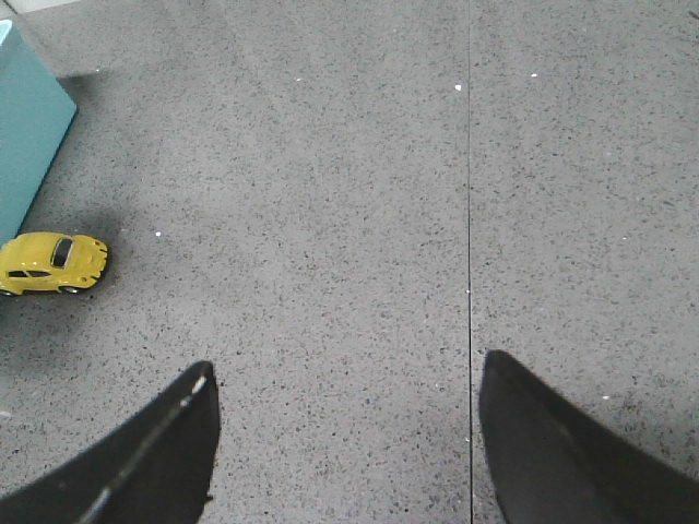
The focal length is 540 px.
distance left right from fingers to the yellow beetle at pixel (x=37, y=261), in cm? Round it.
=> 25 centimetres to the left
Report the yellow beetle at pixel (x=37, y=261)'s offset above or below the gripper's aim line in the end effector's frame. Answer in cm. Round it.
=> 9 centimetres down
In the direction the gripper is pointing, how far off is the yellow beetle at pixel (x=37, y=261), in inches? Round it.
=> approx. 12 inches
